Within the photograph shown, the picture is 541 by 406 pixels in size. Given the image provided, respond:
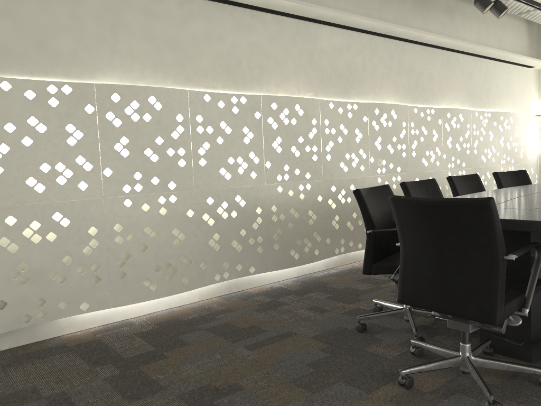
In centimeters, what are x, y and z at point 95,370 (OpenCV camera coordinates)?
(-80, 77, 214)

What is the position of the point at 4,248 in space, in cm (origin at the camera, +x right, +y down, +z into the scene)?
(-136, 23, 239)

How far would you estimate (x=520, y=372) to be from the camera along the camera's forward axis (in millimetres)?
1804

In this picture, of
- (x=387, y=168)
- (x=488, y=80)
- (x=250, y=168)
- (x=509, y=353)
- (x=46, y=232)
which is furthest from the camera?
(x=488, y=80)

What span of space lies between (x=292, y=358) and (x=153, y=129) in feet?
5.22

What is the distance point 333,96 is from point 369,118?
16.8 inches

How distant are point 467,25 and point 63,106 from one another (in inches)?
179

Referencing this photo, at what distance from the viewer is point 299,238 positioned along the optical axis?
3.67 meters

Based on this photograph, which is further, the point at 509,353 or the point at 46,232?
the point at 46,232

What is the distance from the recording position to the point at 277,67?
3560 millimetres

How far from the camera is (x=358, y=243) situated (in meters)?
4.14

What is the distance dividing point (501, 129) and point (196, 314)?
185 inches

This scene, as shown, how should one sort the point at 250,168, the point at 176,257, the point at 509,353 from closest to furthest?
1. the point at 509,353
2. the point at 176,257
3. the point at 250,168

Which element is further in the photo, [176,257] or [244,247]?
[244,247]

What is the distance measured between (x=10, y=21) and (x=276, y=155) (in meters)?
1.85

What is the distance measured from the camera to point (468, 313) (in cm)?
168

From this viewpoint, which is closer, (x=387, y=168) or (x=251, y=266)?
(x=251, y=266)

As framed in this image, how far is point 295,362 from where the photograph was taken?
2.13 m

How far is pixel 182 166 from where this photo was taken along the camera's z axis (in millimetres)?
3083

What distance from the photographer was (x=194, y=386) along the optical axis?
1.95 metres

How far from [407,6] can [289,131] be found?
2.06 meters

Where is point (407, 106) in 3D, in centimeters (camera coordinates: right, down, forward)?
(131, -92, 449)

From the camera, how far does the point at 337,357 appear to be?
2160 mm
